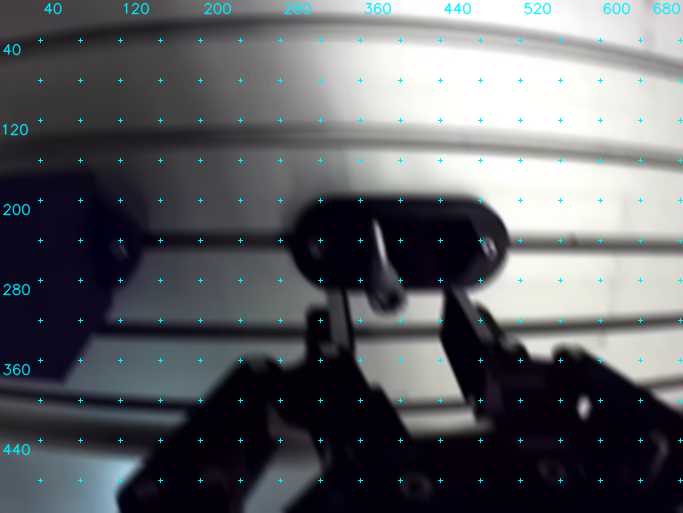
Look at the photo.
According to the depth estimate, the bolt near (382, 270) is 8.2 inches from the camera.
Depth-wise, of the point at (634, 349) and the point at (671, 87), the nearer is the point at (671, 87).
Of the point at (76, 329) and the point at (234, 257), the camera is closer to the point at (76, 329).
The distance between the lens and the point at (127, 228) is 9.2 inches.
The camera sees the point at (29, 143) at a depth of 8.8 inches.
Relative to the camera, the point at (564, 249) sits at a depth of 10.4 inches.
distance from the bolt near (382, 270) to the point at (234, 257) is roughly 3.2 inches
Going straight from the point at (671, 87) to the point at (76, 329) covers 12.6 inches.
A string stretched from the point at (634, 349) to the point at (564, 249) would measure 3.7 inches.
